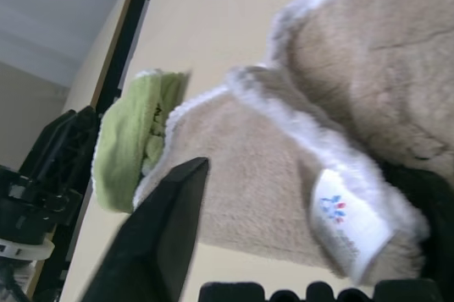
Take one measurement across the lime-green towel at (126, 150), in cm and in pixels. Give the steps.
Real size ≈ 14.7 cm
Opposite edges: (108, 208), (153, 70)
Size in pixels = √((153 - 108)² + (208 - 70)²) = 145 px
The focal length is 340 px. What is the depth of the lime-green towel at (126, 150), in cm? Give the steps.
Distance from the camera = focal length · real size / size in pixels = 340 · 14.7 / 145 = 34.5 cm
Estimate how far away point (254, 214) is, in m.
0.172
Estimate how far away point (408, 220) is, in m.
0.093
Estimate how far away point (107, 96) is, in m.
1.069
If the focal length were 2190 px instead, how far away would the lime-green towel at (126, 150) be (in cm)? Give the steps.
Distance from the camera = focal length · real size / size in pixels = 2190 · 14.7 / 145 = 222.0 cm
